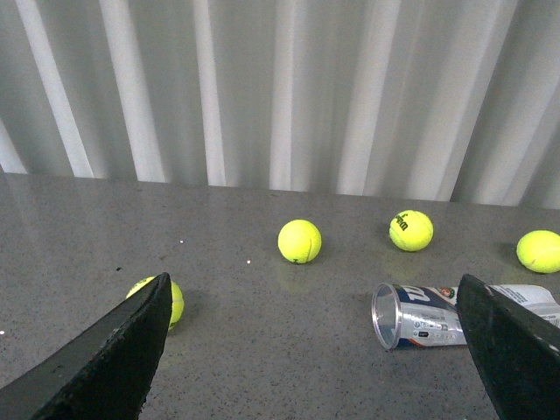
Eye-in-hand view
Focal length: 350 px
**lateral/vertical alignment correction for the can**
14.0 centimetres right, then 22.3 centimetres down

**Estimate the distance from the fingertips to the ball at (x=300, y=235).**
42.4 centimetres

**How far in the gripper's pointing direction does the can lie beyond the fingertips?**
20.4 centimetres

